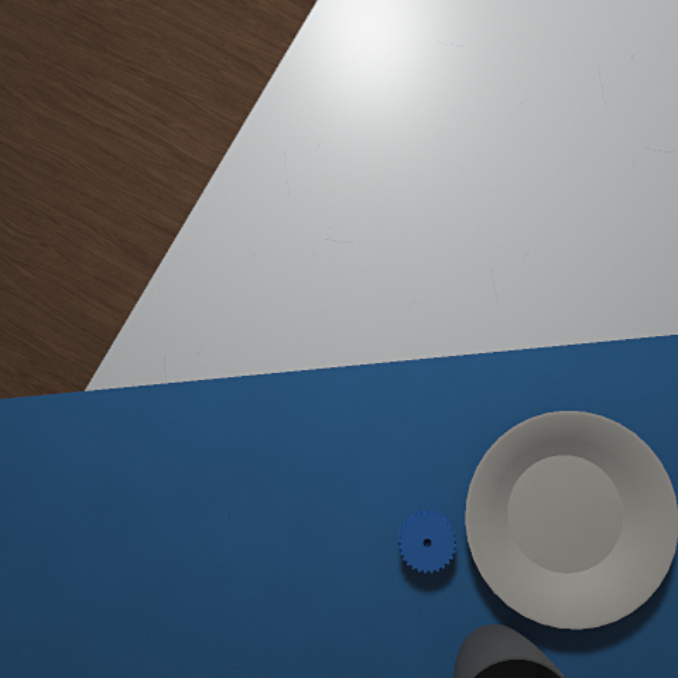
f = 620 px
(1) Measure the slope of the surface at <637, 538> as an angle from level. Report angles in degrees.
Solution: 29 degrees.
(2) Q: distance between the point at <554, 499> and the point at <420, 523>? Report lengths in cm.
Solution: 10.7 centimeters.
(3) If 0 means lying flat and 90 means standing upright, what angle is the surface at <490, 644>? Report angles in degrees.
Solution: 84 degrees.
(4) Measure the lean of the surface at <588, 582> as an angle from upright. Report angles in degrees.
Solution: 63 degrees.
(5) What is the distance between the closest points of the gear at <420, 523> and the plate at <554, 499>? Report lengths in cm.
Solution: 0.9 centimeters.
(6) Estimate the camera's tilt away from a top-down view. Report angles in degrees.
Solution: 8 degrees.
